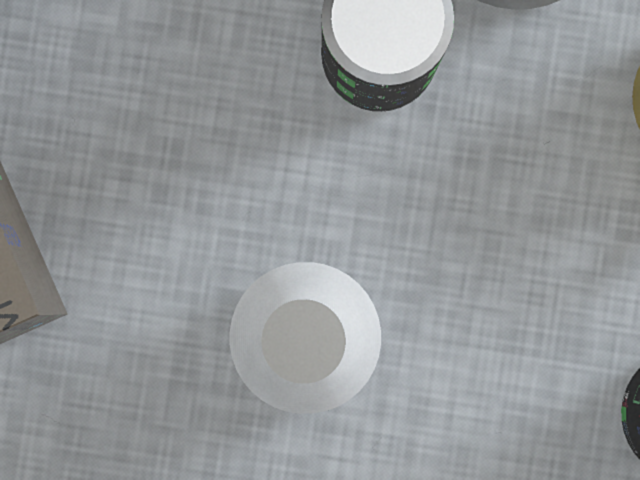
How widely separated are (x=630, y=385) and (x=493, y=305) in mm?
72

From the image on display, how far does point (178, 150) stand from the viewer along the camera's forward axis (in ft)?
3.425

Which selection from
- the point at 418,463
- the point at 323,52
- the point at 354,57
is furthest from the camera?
the point at 418,463

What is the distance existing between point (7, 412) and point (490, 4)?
0.288 m

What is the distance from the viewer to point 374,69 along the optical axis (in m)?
0.911

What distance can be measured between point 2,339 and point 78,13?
0.156m

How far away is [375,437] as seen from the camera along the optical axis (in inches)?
40.94

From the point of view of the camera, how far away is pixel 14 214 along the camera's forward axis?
39.55 inches

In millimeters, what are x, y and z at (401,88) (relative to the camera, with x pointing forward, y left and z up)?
(937, -33, 62)

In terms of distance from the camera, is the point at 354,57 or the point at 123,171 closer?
the point at 354,57

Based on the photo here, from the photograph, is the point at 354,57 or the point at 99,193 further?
the point at 99,193

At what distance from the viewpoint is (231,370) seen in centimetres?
104.1

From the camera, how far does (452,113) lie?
1.044 m

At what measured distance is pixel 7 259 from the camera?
0.936 m

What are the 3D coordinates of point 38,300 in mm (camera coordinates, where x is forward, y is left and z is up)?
(954, 117, -25)

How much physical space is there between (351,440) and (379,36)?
0.707 ft

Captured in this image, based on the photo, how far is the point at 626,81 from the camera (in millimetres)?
1045
